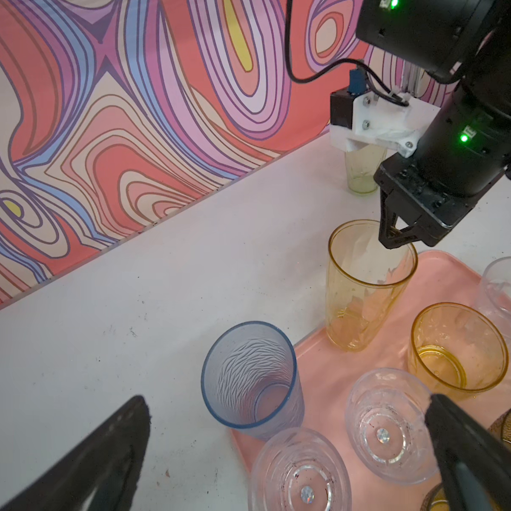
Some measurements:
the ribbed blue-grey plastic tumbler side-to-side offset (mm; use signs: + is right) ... -30
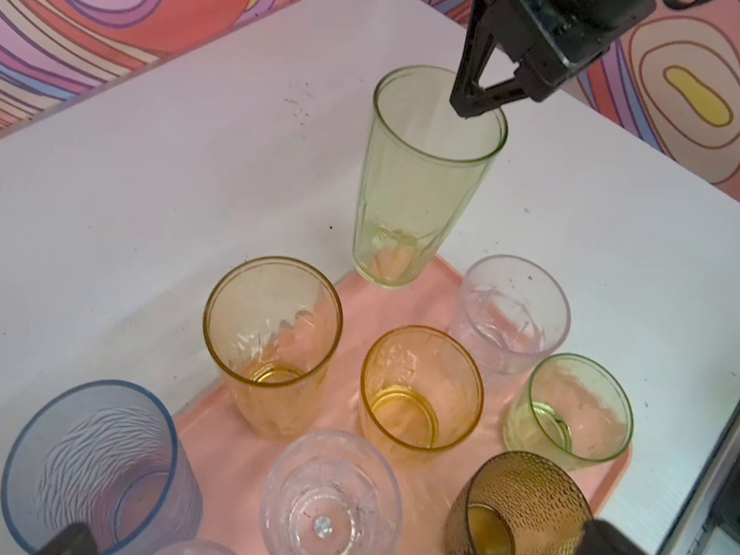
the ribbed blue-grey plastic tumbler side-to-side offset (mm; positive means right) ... -141
